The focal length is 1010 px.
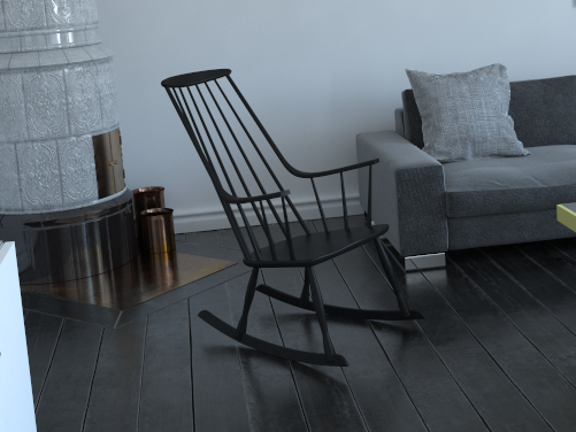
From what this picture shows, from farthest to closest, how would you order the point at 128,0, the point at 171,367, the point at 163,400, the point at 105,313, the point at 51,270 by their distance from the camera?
the point at 128,0 → the point at 51,270 → the point at 105,313 → the point at 171,367 → the point at 163,400

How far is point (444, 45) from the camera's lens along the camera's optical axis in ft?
18.1

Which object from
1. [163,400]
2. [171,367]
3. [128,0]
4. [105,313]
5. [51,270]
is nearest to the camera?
[163,400]

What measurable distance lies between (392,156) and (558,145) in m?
1.07

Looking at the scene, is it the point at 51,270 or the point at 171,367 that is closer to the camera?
the point at 171,367

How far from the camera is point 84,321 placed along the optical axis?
4312 millimetres

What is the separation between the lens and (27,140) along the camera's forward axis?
473 cm

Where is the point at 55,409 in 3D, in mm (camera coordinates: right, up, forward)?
(-765, -634, 3470)

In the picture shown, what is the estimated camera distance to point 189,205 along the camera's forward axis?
5.58 meters

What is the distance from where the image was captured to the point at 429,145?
4.95 metres

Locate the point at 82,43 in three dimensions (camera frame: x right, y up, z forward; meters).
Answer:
(-0.98, 0.82, 4.79)

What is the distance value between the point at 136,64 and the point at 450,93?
65.9 inches

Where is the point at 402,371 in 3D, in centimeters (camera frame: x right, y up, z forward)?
(39, -53, 352)

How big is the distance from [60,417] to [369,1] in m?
2.96

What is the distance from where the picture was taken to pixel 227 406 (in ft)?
11.1

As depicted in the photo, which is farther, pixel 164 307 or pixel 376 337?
pixel 164 307

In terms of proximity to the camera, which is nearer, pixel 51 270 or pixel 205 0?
pixel 51 270

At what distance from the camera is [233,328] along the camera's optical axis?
3913mm

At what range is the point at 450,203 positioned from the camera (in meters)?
4.50

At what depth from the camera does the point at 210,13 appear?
535 centimetres

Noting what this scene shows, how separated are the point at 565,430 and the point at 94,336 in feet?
6.35

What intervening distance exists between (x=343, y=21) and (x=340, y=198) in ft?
3.21

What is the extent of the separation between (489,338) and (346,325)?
1.87ft
